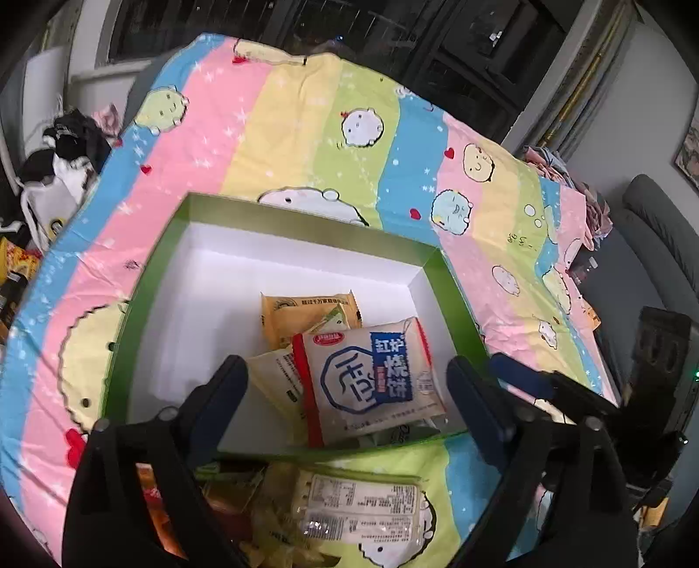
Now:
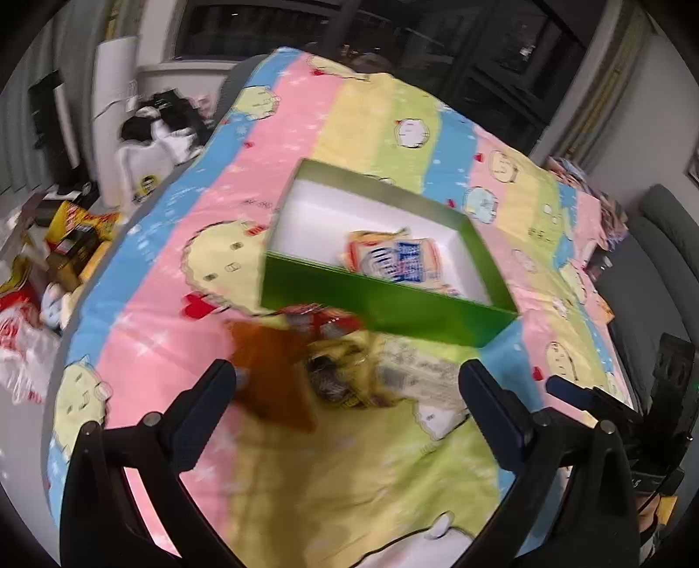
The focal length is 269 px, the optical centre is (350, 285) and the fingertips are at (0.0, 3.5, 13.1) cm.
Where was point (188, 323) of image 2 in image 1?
[72, 473]
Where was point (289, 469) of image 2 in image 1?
out of view
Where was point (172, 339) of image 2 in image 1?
[68, 490]
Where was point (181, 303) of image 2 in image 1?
[64, 444]
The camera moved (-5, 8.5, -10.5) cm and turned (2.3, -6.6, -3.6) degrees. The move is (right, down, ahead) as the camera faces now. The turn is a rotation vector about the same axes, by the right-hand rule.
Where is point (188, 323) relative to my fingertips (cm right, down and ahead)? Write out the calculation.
Same point in image 1: (72, 473)
Lens distortion: too large to triangulate
Estimated depth ~ 18.7 cm
Right of the camera ~ -13.1 cm
Down from the camera ~ 3.0 cm
From the fingertips = (right, down, depth) - fingertips = (-13.1, 3.0, 18.7) - (0.0, 3.5, 13.1) = (-13.1, -0.5, 5.6) cm
Would closing now pinch that exact spot? no
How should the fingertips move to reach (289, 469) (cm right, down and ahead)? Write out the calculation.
Same point in image 1: out of view, so can't triangulate
Estimated depth ~ 15.5 cm
Right of the camera ~ -4.3 cm
Down from the camera ~ 13.1 cm
From the fingertips = (right, down, depth) - fingertips = (-4.3, 13.1, 15.5) - (0.0, 3.5, 13.1) = (-4.3, 9.6, 2.4) cm
Would closing now pinch that exact spot? no
